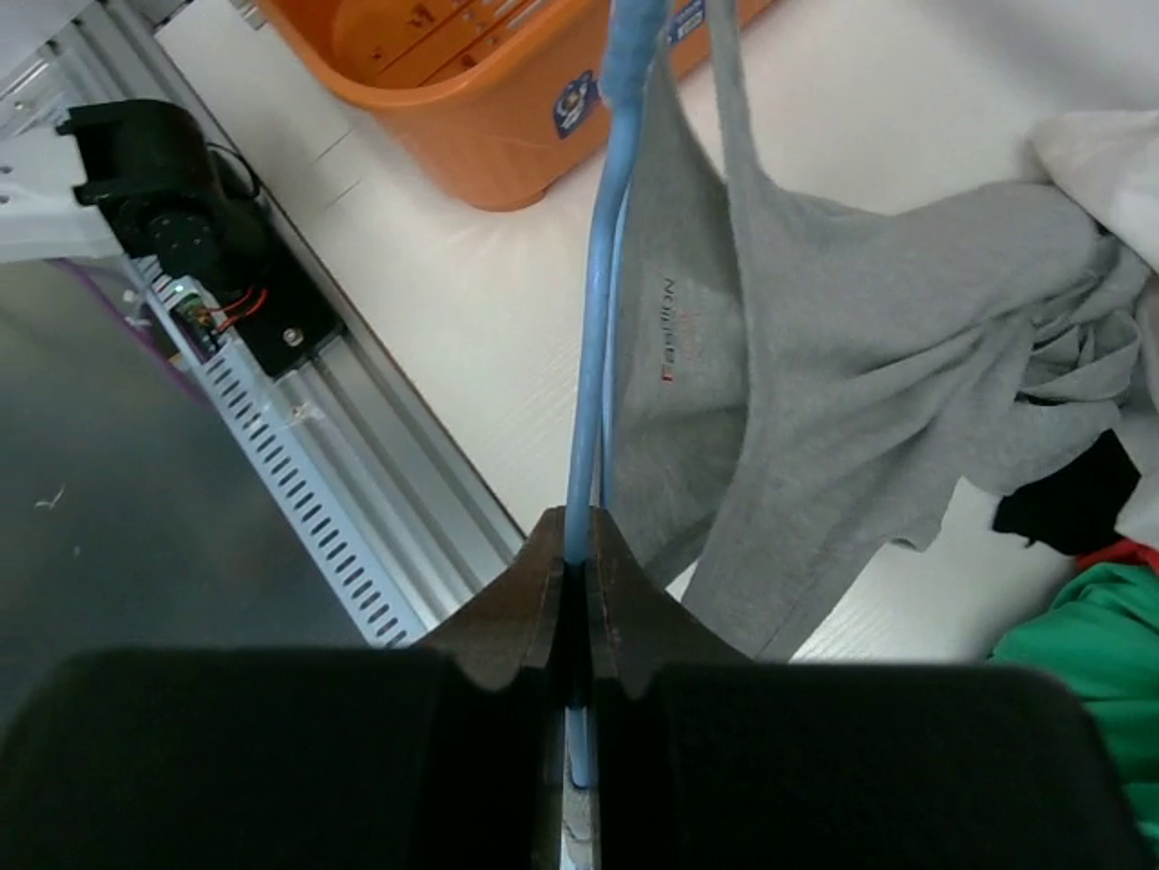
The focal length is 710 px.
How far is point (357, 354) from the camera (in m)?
0.520
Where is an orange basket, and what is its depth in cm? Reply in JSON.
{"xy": [484, 86], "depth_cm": 35.6}
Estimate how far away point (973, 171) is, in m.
0.467
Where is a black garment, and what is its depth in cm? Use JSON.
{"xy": [1069, 512], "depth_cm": 40.7}
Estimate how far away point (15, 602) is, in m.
0.538
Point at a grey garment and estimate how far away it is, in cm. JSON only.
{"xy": [938, 343], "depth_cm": 40.9}
